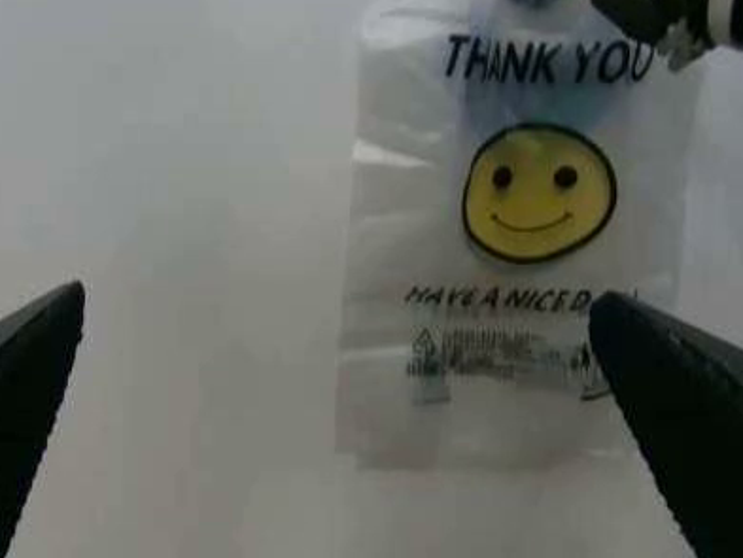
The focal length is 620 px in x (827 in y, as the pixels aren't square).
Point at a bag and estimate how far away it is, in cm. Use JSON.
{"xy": [522, 144], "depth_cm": 47.8}
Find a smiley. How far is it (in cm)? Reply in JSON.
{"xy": [539, 199], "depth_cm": 48.7}
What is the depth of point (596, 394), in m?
0.512
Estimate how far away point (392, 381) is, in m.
0.504
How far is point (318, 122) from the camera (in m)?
0.481
